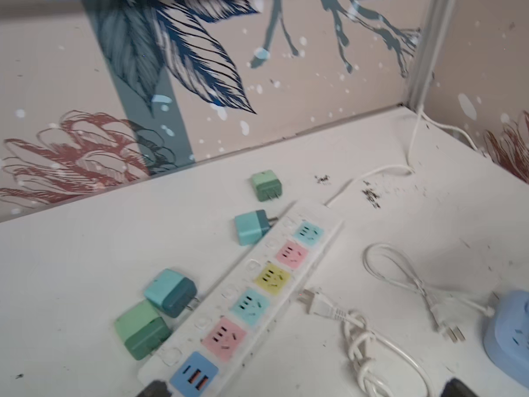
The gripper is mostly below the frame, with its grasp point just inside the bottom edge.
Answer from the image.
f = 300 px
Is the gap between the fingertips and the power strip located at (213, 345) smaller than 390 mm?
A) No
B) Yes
B) Yes
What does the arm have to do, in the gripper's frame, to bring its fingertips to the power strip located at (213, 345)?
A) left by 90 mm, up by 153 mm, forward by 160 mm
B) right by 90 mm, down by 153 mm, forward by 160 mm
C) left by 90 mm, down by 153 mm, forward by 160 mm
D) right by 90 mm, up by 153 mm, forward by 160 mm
C) left by 90 mm, down by 153 mm, forward by 160 mm
